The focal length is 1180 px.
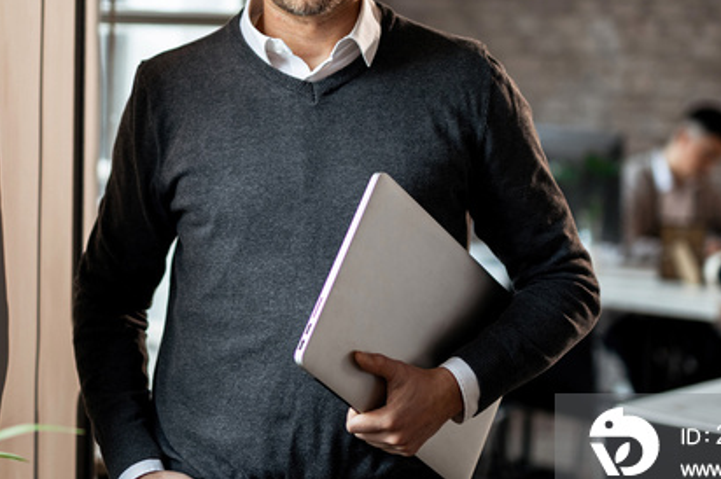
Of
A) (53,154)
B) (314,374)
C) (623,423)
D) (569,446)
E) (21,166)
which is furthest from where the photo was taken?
(569,446)

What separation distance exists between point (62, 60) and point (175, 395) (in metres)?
0.89

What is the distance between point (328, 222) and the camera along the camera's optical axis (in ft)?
4.62

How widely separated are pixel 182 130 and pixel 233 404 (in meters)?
0.35

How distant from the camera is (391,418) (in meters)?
1.33

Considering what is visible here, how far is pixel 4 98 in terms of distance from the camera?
1570 mm

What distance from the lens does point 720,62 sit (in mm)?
6144

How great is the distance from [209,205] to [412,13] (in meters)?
4.49

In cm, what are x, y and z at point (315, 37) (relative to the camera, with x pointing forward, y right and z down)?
(148, -6, -26)

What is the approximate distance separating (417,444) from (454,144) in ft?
1.20

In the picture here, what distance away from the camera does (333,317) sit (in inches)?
51.1

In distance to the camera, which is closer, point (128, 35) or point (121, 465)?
point (121, 465)

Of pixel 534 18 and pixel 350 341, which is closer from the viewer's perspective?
pixel 350 341

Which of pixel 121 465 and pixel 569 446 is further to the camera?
pixel 569 446

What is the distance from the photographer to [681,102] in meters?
6.12

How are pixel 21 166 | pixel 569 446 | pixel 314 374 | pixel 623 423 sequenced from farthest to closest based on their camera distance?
1. pixel 569 446
2. pixel 623 423
3. pixel 21 166
4. pixel 314 374

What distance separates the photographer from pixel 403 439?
1343 millimetres

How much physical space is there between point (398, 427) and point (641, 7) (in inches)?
199

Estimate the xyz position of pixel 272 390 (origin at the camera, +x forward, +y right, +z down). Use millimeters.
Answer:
(1412, -106, 180)

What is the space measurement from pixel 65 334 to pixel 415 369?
42.1 inches

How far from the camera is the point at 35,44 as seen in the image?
181cm

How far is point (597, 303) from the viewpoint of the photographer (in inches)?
60.0

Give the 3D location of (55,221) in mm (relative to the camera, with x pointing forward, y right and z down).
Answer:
(2073, -545, -32)
